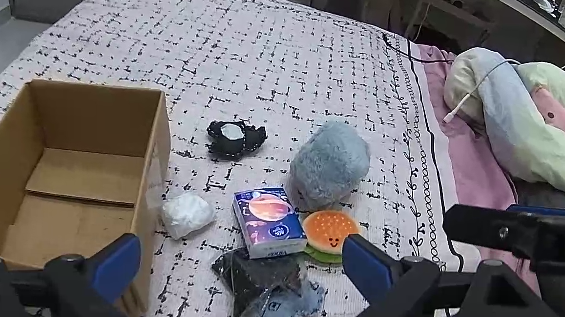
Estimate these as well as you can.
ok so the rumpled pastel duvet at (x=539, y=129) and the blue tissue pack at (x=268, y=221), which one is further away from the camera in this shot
rumpled pastel duvet

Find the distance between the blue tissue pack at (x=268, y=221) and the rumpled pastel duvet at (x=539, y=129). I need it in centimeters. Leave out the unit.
42.1

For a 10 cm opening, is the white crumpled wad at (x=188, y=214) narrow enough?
Yes.

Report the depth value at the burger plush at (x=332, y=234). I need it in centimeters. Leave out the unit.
30.8

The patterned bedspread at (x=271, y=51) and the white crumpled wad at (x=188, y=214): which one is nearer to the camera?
white crumpled wad

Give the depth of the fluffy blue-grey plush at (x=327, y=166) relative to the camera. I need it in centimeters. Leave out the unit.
31.9

